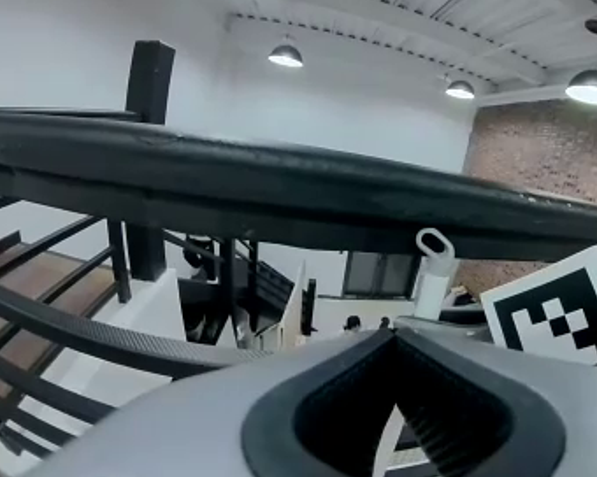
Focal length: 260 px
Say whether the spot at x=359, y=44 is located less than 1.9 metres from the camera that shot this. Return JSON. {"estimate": false}
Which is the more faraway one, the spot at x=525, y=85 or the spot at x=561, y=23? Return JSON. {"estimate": "spot at x=525, y=85"}
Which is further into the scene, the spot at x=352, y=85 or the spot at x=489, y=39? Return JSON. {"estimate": "spot at x=352, y=85"}
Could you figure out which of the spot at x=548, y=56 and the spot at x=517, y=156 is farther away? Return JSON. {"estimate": "spot at x=517, y=156"}
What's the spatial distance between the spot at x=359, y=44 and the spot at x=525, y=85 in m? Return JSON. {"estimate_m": 3.43}
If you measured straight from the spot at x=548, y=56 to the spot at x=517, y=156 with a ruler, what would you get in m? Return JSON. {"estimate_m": 1.84}
